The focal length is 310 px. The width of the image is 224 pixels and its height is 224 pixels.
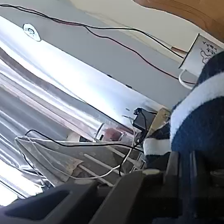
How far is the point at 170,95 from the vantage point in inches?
34.28

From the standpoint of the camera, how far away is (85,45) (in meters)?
0.91

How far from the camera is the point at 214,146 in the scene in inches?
4.50

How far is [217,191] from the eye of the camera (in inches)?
3.46

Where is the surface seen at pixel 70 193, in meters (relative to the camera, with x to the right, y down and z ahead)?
(-0.013, 0.023, 0.085)

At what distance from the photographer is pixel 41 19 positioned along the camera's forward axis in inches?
36.89

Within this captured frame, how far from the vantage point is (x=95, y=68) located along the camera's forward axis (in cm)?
90.2

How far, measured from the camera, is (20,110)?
8.156 feet

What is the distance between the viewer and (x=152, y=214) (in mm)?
89

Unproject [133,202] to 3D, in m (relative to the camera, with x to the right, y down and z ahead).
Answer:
(0.005, 0.023, 0.077)

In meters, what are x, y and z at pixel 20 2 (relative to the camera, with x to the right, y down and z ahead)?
(-0.319, -0.348, 0.951)

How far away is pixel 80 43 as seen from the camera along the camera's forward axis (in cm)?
91.7
